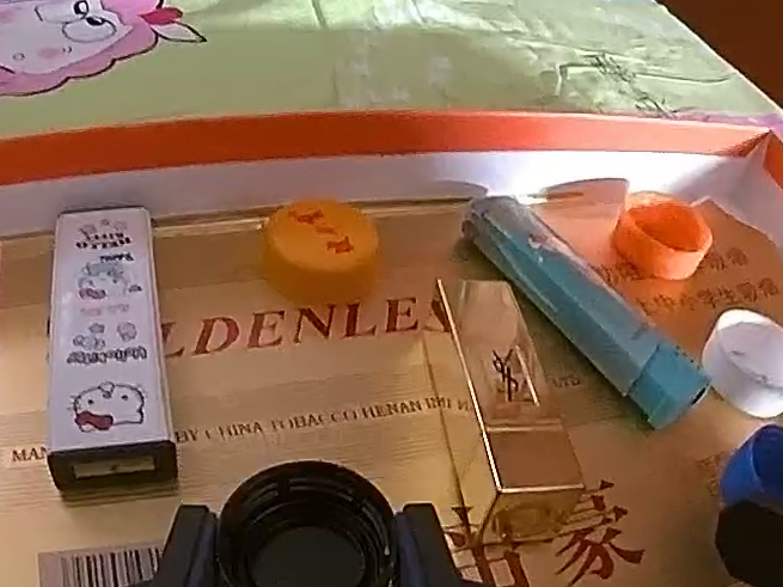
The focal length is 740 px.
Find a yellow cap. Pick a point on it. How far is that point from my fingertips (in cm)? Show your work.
Where the fingertips would meet: pixel (309, 528), depth ≈ 13.1 cm
Yellow cap: pixel (320, 249), depth ≈ 17.9 cm
Forward = object depth − fingertip depth = 17.9 − 13.1 = 4.8 cm
Right of the fingertips ≈ 0.3 cm
Down from the fingertips ≈ -5.6 cm
Distance = √(forward² + right² + down²) = √(4.8² + 0.3² + (-5.6)²) = 7.4 cm
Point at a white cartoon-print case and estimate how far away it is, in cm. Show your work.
Location: (109, 344)
Edge pixels: (48, 356), (163, 343)
Apparent size = √((163 − 48)² + (356 − 343)²) = 116 px
Actual size ≈ 2.4 cm
Depth = focal length × actual size / apparent size = 740 × 2.4 / 116 = 15.3 cm
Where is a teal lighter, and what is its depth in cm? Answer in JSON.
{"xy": [581, 309], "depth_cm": 17.4}
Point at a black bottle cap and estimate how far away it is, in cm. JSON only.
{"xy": [309, 569], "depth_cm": 12.3}
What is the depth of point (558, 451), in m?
0.131
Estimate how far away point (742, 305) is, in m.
0.200
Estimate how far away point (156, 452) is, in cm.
13.4
